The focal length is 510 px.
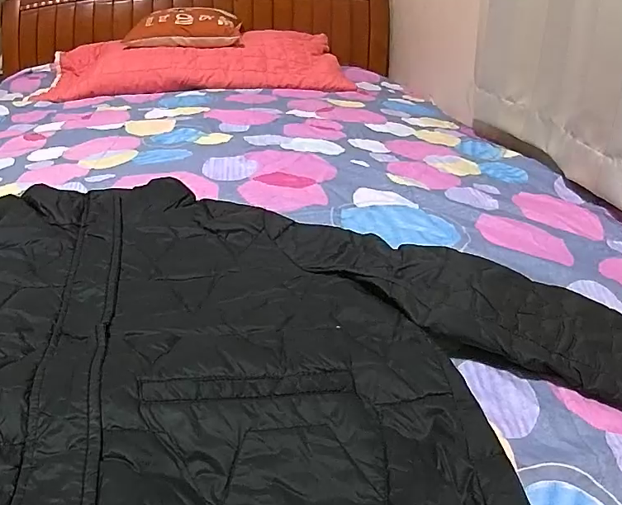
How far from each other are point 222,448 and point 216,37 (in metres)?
1.440

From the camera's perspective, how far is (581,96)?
30.66 inches

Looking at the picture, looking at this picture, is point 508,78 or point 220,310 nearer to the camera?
point 220,310

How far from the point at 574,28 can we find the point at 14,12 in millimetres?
1833

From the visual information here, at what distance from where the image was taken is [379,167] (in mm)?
801

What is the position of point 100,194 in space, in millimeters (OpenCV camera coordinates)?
(-248, -79, 574)

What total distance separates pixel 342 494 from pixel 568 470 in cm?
17.0

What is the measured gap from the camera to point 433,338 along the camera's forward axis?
381mm

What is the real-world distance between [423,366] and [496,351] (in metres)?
0.072

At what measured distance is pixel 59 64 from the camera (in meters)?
1.547

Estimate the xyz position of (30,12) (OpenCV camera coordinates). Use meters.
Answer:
(-1.009, -0.998, 1.590)

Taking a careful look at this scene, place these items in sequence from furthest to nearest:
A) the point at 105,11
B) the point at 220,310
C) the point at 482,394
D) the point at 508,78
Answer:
the point at 105,11 → the point at 508,78 → the point at 220,310 → the point at 482,394

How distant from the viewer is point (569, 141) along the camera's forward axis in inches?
32.02

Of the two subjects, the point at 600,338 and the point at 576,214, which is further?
the point at 576,214

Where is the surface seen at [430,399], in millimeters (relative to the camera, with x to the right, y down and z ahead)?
(80, 93, 317)

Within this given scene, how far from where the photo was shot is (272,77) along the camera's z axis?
143.3 centimetres

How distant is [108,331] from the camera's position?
367 millimetres

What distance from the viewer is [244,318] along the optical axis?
39.1cm

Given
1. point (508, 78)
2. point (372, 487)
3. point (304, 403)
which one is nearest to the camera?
point (372, 487)

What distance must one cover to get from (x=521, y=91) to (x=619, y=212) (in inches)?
13.93

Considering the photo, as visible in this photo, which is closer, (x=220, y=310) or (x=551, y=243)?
(x=220, y=310)

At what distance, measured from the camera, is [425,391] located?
12.68 inches

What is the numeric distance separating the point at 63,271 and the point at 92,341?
0.130 metres
